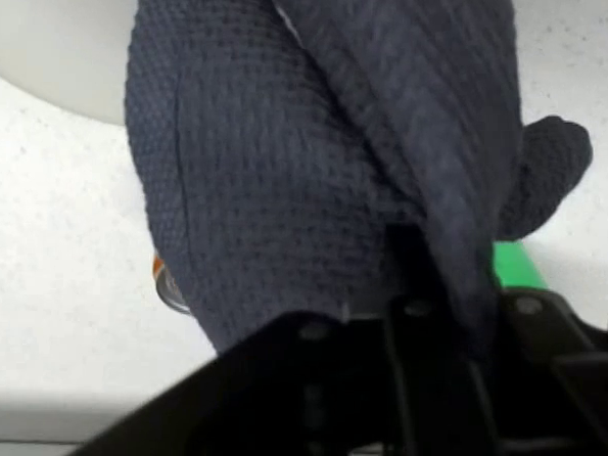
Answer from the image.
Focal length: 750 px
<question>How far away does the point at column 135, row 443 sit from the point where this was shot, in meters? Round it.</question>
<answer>0.10 m</answer>
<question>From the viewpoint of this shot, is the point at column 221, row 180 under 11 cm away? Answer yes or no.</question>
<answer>no</answer>
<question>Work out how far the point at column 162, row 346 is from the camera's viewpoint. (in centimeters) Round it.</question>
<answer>58 cm</answer>
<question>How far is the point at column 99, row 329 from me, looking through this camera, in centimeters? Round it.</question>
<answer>56 cm</answer>
